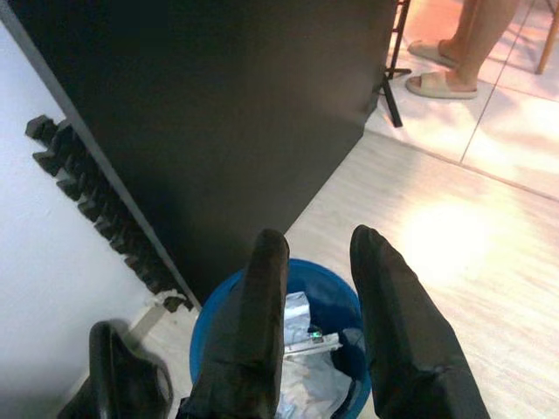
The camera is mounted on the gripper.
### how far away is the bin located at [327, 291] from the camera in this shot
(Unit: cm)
64.7 centimeters.

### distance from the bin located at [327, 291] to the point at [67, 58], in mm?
516 millimeters.

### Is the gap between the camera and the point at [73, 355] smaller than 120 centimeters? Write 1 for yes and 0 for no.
1

